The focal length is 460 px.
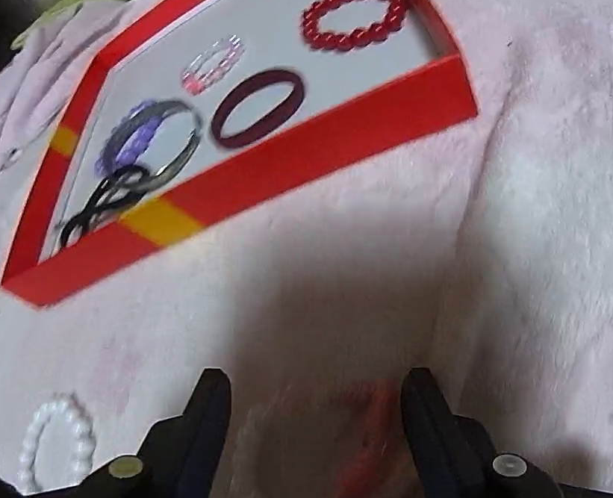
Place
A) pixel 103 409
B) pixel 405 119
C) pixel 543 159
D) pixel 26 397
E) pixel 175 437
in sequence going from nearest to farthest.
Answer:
pixel 175 437 → pixel 543 159 → pixel 405 119 → pixel 103 409 → pixel 26 397

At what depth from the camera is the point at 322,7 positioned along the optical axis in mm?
237

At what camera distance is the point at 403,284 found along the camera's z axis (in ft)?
0.457

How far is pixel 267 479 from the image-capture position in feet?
0.420

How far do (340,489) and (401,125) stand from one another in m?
0.123

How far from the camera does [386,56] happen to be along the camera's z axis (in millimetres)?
196

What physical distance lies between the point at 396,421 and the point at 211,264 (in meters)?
0.103

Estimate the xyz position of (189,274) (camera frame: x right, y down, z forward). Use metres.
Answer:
(-0.050, 0.011, 0.191)

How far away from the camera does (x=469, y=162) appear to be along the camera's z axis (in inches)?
5.94

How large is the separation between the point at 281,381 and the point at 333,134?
0.087 m

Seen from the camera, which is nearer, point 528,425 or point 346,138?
point 528,425

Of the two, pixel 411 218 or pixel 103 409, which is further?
pixel 103 409

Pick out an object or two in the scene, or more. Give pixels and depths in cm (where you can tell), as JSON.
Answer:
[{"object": "clear bracelet", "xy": [305, 451]}, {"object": "red box", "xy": [342, 122], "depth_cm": 15.7}]

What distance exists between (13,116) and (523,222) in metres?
0.644

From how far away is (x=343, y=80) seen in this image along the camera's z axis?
20.0 centimetres

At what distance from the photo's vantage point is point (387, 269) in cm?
14.5

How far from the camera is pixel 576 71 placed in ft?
0.487

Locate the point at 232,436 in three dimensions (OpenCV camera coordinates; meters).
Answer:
(-0.025, 0.062, 0.142)
